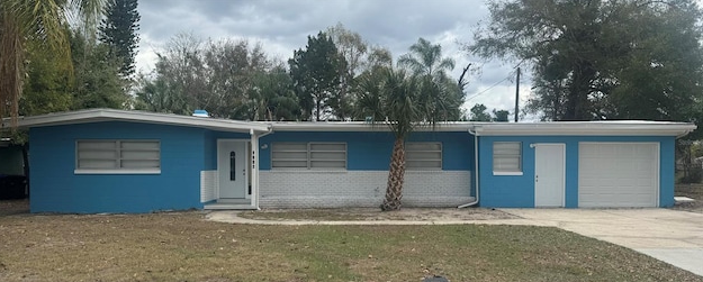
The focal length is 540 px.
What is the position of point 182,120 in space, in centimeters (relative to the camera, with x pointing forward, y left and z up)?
(1411, 440, 53)

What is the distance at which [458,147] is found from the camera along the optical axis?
650 inches

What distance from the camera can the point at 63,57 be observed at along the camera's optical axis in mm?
11001

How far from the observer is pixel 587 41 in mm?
26688

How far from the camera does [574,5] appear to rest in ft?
86.9

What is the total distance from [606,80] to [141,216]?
76.9ft

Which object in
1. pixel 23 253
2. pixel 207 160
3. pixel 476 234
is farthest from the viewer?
pixel 207 160

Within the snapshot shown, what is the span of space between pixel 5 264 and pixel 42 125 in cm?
789

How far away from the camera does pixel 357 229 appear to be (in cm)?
1091

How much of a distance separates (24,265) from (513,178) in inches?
487

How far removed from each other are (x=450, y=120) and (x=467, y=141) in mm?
2208

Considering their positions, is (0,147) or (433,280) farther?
(0,147)

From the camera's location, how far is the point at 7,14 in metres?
10.5

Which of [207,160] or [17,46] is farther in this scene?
[207,160]

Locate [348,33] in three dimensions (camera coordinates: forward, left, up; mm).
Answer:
(42642, 268, 8506)

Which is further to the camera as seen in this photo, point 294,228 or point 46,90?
point 46,90

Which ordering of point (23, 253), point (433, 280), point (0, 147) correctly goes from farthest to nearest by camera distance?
point (0, 147), point (23, 253), point (433, 280)

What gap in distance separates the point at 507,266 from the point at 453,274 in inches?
37.6

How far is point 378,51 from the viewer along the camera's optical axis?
4177 cm

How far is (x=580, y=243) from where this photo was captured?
30.3 ft

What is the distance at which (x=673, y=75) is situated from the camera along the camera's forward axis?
758 inches

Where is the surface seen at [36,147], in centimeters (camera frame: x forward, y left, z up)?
(1436, 838, -18)

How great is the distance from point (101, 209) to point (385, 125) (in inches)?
311
